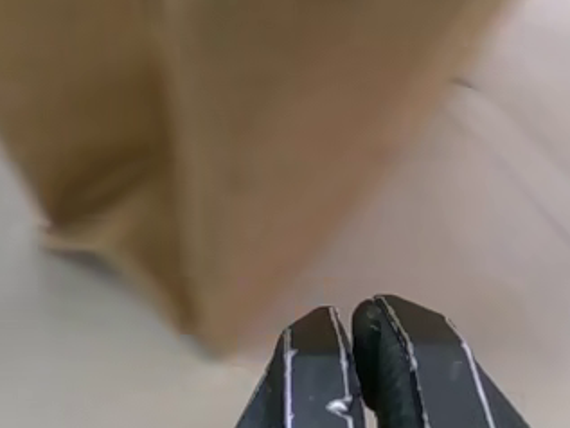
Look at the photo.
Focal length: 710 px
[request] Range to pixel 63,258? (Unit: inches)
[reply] The depth is 8.2 in.
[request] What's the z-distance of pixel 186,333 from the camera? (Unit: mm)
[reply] Maybe 194 mm.
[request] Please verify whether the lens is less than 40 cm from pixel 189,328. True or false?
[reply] true
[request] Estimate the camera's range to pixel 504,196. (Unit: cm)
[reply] Close to 25.5 cm.
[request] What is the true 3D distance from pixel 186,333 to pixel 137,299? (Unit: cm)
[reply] It comes to 2.0 cm.
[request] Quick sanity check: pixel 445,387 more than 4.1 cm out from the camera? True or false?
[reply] true
